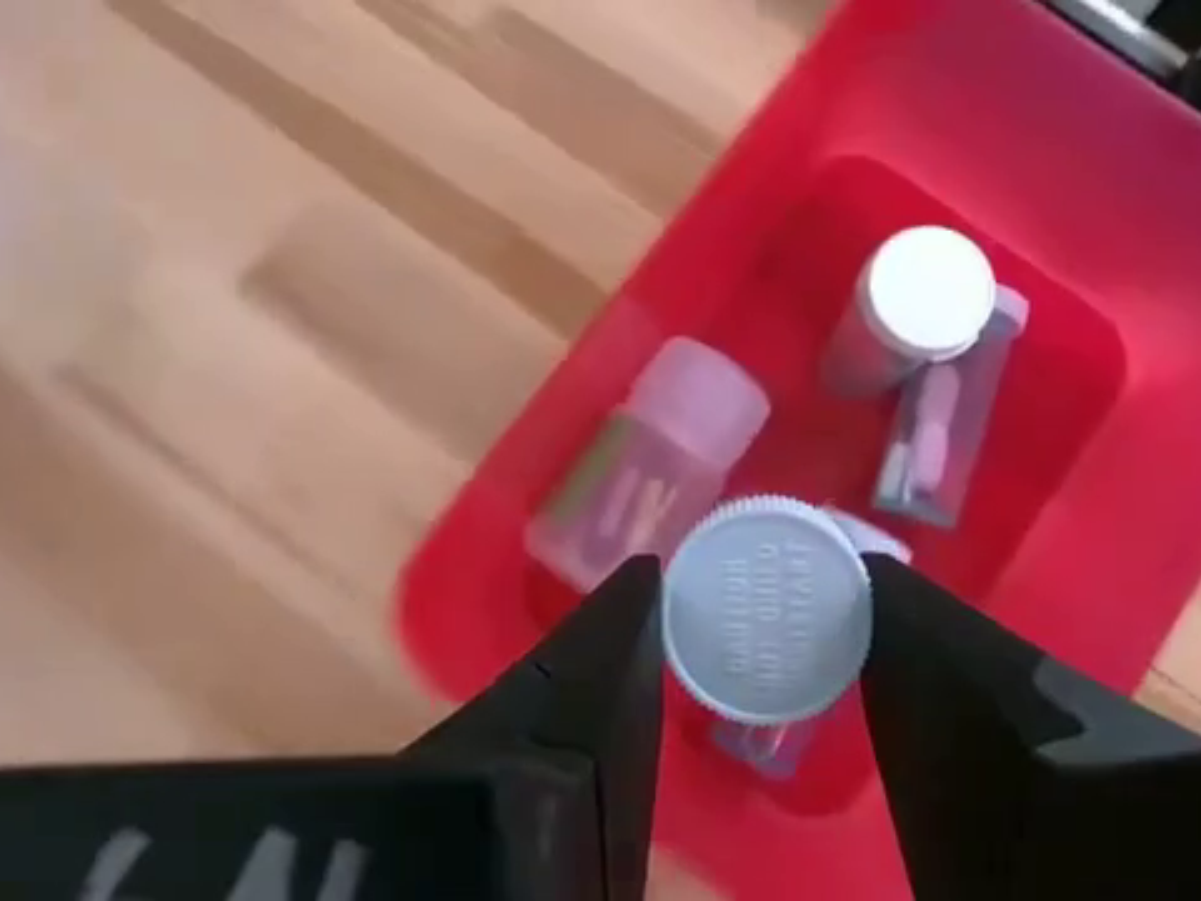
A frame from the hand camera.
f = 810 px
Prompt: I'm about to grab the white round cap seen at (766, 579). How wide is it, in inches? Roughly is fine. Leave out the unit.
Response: 1

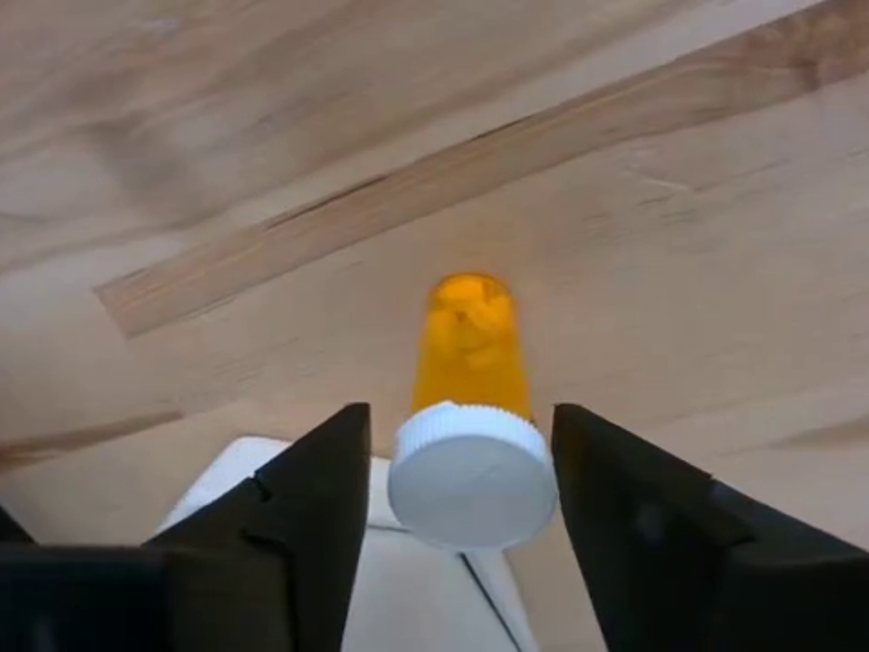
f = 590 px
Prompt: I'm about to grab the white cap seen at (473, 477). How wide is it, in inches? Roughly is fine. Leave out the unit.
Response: 1

